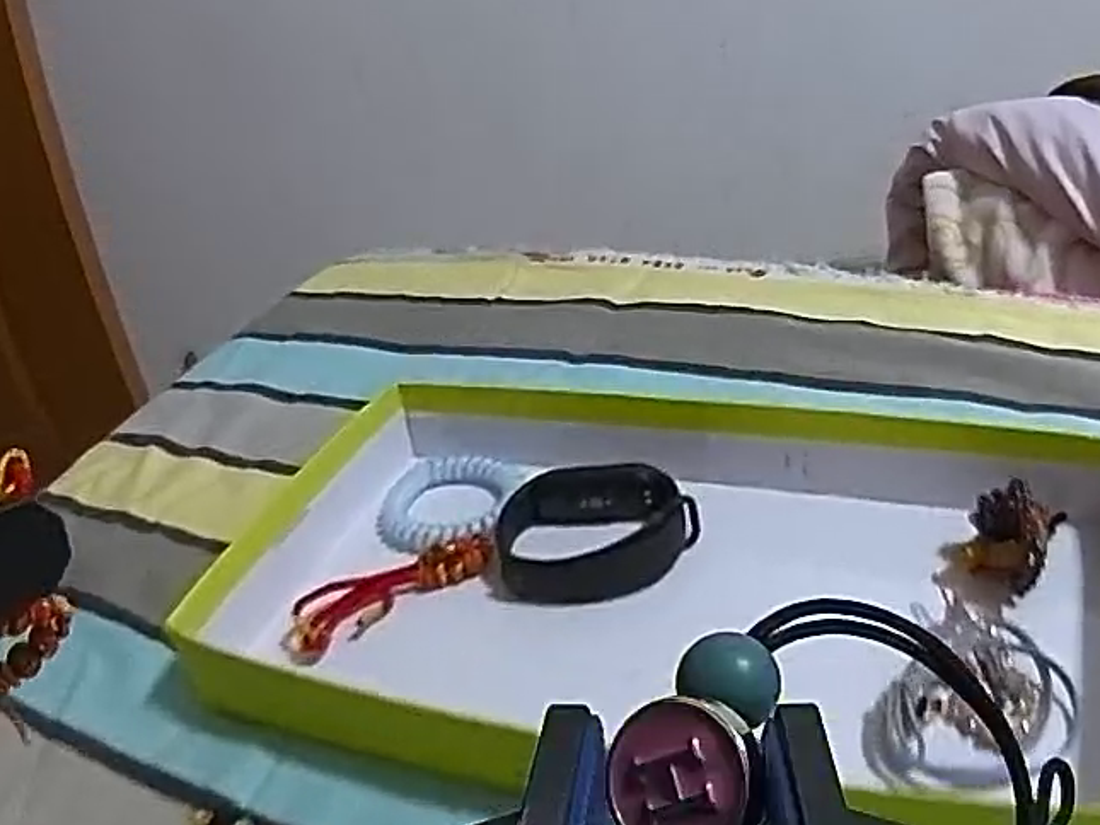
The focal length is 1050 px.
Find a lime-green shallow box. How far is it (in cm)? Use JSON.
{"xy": [816, 505], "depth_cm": 36.1}
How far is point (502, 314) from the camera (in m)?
0.51
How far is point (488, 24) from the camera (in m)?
1.25
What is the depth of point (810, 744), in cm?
11.2
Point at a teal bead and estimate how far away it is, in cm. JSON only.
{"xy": [730, 667], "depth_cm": 12.9}
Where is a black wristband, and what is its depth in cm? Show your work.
Position in the image: (636, 496)
Edges: (493, 539), (697, 529)
Apparent size = sqrt((697 - 493)^2 + (539 - 529)^2) = 204 px
Actual size ≈ 7.1 cm
Depth = focal length * actual size / apparent size = 1050 * 7.1 / 204 = 36.5 cm
